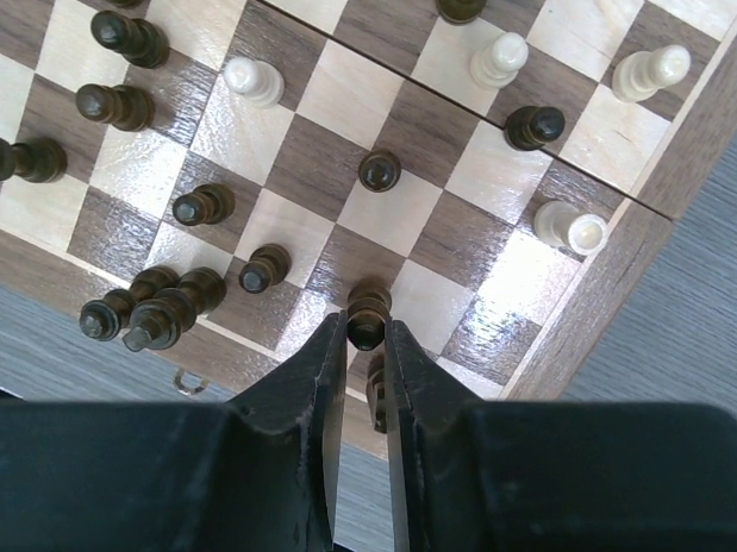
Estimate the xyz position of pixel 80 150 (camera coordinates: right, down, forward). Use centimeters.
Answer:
(-10.9, -4.7, 17.5)

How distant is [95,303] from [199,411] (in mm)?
130

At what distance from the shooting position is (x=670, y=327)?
20.9 centimetres

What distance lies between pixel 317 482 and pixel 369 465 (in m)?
0.170

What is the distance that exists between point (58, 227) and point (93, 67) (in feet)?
0.206

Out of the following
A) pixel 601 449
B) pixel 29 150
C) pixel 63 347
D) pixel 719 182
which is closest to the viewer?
pixel 601 449

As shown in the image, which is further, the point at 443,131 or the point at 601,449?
the point at 443,131

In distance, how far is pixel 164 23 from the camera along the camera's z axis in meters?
0.163

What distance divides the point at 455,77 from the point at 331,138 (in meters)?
0.049

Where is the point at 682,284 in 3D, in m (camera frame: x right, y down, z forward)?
(0.140, 0.004, 0.204)

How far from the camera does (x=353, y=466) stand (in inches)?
9.14

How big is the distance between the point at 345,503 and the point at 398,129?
0.185m

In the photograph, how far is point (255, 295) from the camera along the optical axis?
7.34 inches

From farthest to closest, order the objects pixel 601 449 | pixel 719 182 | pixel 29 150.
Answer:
pixel 719 182 → pixel 29 150 → pixel 601 449

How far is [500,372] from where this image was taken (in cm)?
19.0

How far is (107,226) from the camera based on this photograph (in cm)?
18.2

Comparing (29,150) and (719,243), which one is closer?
(29,150)

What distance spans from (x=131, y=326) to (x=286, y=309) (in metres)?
0.062

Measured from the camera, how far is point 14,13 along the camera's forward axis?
0.538ft

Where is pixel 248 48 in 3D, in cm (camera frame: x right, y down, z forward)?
(-4.2, -8.1, 16.4)

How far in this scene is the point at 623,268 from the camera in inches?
6.99

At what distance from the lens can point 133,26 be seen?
14.4cm

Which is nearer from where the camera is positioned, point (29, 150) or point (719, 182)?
point (29, 150)
